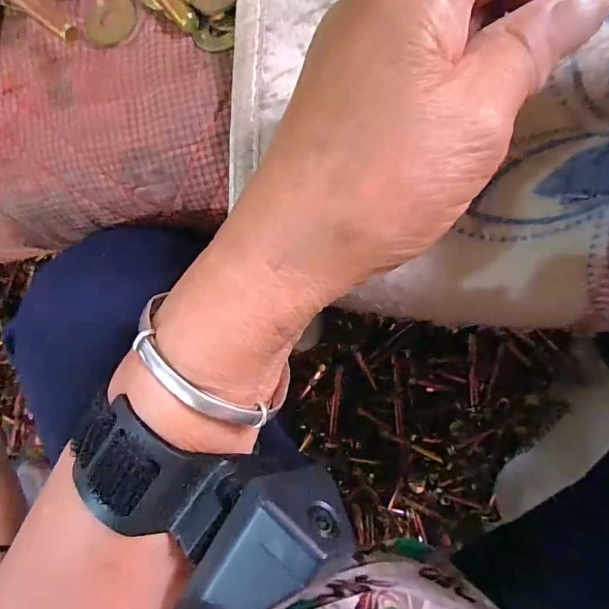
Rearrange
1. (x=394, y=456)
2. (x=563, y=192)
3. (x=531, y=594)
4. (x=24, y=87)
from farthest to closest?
(x=394, y=456)
(x=531, y=594)
(x=24, y=87)
(x=563, y=192)

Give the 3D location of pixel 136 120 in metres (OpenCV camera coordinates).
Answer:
(-0.076, -0.083, 0.181)

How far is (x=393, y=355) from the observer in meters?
0.607

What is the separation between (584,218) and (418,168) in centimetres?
10.4

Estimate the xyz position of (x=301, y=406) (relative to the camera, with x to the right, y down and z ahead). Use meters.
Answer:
(-0.006, 0.142, 0.594)

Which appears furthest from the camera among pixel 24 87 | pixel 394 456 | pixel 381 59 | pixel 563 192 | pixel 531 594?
pixel 394 456

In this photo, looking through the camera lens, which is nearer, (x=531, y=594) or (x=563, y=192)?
(x=563, y=192)

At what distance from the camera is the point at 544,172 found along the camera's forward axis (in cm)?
16.8

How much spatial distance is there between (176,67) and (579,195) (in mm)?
174

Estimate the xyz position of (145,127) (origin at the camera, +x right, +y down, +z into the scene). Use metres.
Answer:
(-0.072, -0.080, 0.182)

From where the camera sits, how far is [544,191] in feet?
0.549

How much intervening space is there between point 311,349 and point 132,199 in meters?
0.425

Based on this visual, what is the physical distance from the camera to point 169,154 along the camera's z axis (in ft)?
0.601

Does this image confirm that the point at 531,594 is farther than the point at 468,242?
Yes

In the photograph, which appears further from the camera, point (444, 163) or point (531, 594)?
point (531, 594)

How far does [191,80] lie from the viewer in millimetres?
181

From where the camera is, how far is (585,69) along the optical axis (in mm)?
167

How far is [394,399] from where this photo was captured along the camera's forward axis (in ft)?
1.977

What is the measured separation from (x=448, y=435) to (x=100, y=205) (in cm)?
53.3

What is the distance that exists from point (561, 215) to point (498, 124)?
0.083 meters

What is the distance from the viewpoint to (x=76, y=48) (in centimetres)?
18.8

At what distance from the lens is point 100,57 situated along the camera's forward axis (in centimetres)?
18.7

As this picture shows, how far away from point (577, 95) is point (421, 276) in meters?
0.089
